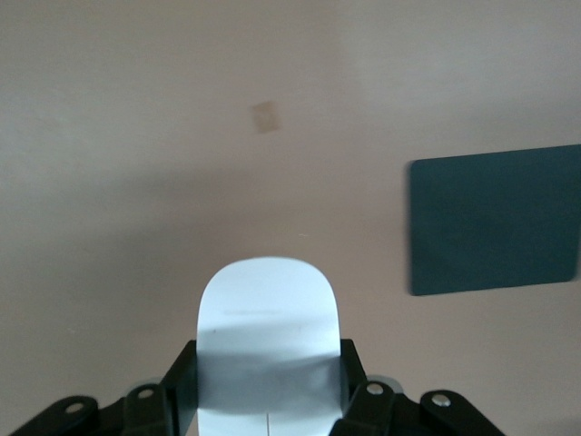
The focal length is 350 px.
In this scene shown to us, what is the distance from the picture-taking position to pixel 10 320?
1.386ft

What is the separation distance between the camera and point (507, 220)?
39.6cm

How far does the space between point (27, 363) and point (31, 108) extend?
0.31m

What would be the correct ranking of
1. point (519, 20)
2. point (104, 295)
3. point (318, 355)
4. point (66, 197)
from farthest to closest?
point (104, 295)
point (66, 197)
point (519, 20)
point (318, 355)

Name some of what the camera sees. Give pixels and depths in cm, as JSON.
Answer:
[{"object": "mat", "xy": [494, 218], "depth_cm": 39.6}, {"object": "mouse", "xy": [266, 338], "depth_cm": 14.5}]

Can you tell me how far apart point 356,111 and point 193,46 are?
17.4 centimetres

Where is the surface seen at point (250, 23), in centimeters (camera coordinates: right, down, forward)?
(-4.2, -19.3, 34.0)

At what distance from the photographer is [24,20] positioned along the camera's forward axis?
1.106 ft

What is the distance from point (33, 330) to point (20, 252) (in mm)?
101

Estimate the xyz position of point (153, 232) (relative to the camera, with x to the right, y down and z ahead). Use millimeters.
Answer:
(-157, 12, 396)

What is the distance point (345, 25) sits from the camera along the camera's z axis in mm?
342

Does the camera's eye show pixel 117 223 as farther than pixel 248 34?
Yes

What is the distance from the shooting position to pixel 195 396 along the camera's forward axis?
0.14 metres

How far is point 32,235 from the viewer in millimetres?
395

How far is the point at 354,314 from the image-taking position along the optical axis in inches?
16.78

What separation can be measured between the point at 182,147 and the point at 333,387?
30.2cm

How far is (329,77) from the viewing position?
35.4 centimetres

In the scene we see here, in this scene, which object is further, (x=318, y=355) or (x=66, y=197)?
(x=66, y=197)
